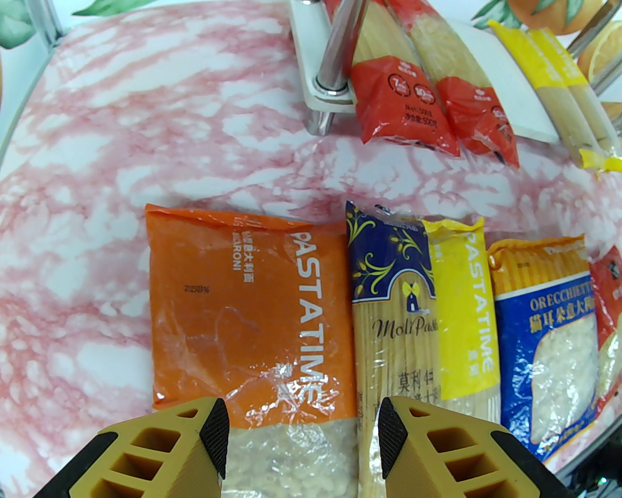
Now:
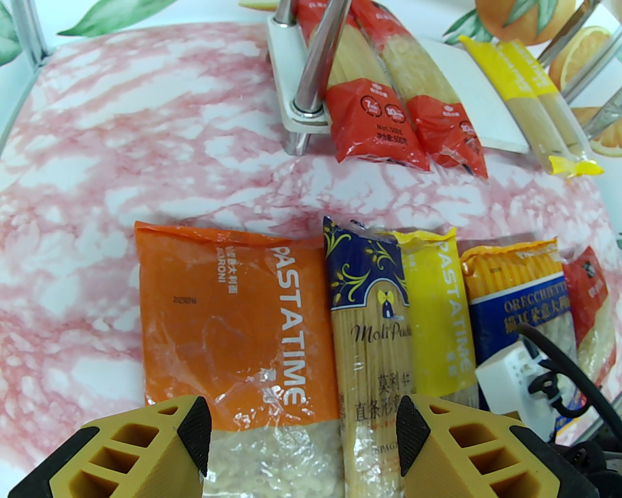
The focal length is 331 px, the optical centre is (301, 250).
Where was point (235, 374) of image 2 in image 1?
[248, 369]
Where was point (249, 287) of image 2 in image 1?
[266, 275]
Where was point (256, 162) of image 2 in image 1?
[276, 141]
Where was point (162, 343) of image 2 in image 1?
[172, 334]
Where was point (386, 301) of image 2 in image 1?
[411, 294]
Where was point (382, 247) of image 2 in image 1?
[408, 235]
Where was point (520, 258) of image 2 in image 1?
[548, 254]
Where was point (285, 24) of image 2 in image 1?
[308, 1]
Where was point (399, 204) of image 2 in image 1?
[426, 190]
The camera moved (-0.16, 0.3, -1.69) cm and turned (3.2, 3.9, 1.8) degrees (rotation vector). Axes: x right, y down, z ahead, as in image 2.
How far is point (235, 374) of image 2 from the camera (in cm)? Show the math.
Match in image 1: (248, 369)
Lens distortion: too large to triangulate
Depth ≈ 20.2 cm
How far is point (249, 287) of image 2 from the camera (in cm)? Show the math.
Match in image 1: (266, 275)
Lens distortion: small
With the camera's turn undone = (266, 275) rotated by (-3.2, -3.9, -1.8) degrees = (244, 295)
Shift in y = 295 - 287 = 8 px, too small to triangulate
Depth ≈ 22.3 cm
